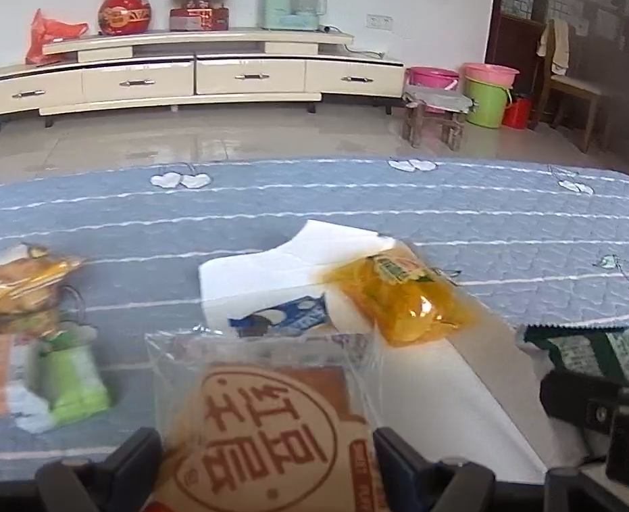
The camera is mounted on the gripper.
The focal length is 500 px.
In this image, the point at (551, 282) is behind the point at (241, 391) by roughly 326 millimeters.
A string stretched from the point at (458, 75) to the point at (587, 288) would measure 2760 millimeters.
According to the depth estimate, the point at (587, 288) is 450 millimeters from the camera.
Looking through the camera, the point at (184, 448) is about 112 millimeters away.
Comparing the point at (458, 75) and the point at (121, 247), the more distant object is the point at (458, 75).
